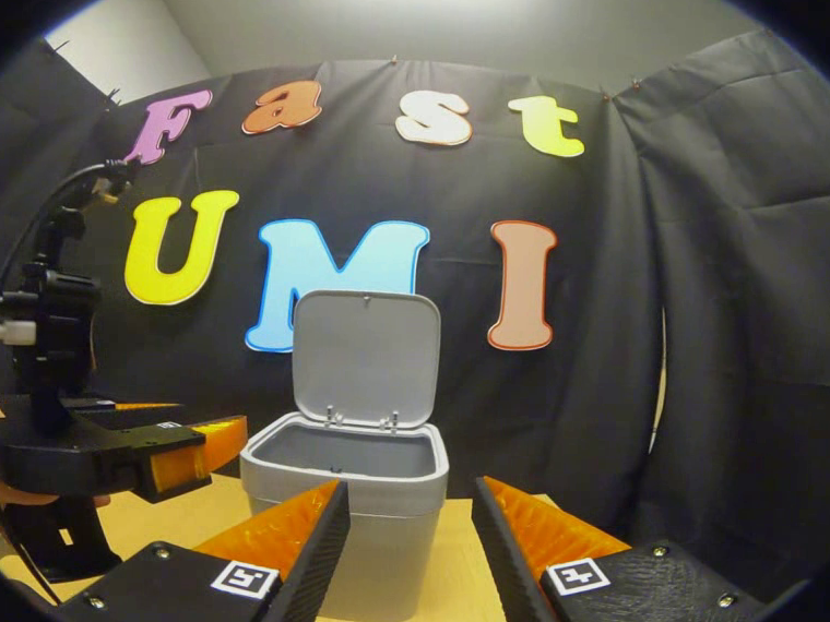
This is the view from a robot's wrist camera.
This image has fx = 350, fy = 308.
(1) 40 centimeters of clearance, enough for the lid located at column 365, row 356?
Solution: Yes.
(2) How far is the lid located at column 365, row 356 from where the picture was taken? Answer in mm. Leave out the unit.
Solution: 448
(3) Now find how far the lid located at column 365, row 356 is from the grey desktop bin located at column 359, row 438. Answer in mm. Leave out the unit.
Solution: 132
